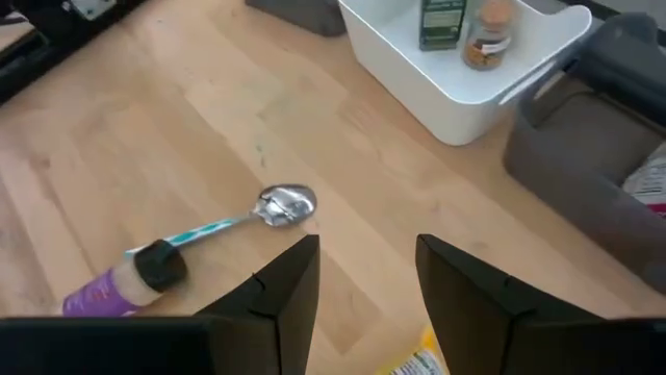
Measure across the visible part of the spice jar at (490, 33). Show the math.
Physical size ≈ 3.9 cm
Endpoints: (471, 26), (510, 41)
Apparent size = sqrt((510 - 471)^2 + (41 - 26)^2) = 42 px
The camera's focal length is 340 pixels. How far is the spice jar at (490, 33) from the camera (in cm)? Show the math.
Depth = focal length * physical size / apparent size = 340 * 3.9 / 42 = 31.6 cm
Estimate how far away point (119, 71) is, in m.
0.46
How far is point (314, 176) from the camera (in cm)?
34.3
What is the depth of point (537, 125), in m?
0.32
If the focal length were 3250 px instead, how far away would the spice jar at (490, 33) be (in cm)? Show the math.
Depth = focal length * physical size / apparent size = 3250 * 3.9 / 42 = 301.8 cm
